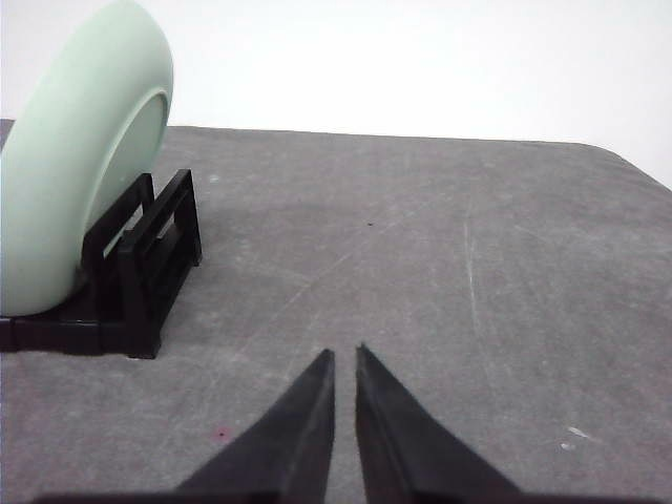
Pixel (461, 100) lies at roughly 692 mm from the camera.
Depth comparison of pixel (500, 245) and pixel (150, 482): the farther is pixel (500, 245).
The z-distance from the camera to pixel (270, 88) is 680 mm.
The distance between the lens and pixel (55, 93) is 209 mm.
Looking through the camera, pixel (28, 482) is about 220 mm away.
